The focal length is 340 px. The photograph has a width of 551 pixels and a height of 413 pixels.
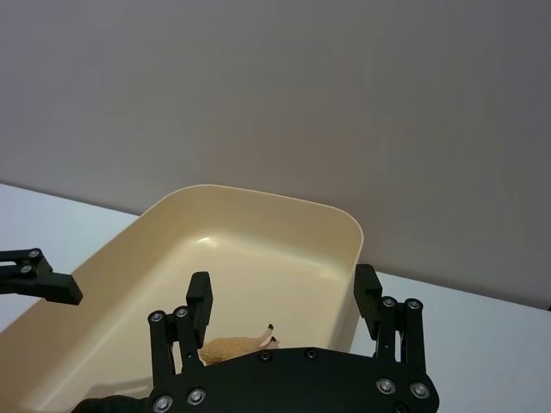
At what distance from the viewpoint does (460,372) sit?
0.960 ft

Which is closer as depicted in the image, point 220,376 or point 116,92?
point 220,376

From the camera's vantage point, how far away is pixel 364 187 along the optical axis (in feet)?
1.090

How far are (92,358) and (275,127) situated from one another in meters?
0.289

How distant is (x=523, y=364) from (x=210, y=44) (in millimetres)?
394

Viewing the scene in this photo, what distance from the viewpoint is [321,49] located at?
0.268 meters

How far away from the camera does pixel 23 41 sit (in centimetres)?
39.4

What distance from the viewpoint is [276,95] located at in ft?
1.014

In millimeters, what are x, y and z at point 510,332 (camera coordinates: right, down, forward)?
(221, 118, 315)

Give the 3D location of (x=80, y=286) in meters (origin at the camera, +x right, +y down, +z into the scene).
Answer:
(-0.188, 0.077, 0.326)

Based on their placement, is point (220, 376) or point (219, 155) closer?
point (220, 376)

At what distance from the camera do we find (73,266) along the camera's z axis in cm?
45.0

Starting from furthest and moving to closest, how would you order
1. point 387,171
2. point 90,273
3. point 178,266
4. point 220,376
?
point 178,266 > point 90,273 > point 387,171 > point 220,376

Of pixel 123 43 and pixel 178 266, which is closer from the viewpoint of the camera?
pixel 123 43

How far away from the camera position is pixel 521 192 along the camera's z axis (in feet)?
0.891

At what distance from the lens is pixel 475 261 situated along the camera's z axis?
1.085 feet

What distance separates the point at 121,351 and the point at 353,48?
1.143 ft

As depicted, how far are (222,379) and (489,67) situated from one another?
9.99 inches

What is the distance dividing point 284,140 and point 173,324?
0.230 m

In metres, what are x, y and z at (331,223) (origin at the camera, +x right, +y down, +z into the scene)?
(0.061, 0.017, 0.363)

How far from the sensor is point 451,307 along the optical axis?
0.341 m

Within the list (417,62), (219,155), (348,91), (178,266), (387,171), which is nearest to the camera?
(417,62)

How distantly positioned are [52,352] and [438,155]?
0.385m
